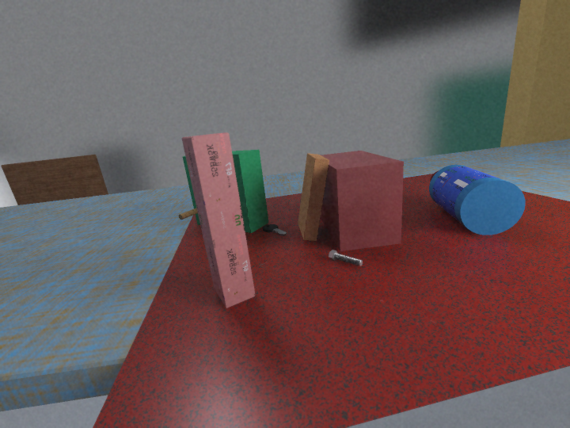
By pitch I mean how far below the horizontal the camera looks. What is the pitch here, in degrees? 18°
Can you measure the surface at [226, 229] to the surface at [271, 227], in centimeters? 17.7 centimeters
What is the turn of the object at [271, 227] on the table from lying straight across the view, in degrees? 55°
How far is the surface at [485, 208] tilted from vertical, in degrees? 0°
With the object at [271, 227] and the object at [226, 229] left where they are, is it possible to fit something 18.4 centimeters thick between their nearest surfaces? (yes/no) No
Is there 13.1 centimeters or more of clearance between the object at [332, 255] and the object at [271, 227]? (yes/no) No
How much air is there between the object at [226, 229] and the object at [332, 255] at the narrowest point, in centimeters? 8.8 centimeters
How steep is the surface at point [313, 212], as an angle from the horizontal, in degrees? 90°
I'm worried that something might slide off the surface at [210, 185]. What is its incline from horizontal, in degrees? 90°
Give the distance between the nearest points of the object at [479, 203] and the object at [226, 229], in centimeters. 23.5 centimeters
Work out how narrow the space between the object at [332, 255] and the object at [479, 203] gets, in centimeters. 12.9 centimeters
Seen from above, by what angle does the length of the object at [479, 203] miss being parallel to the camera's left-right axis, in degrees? 81°
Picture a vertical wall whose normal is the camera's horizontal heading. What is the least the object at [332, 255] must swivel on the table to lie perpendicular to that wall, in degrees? 45°
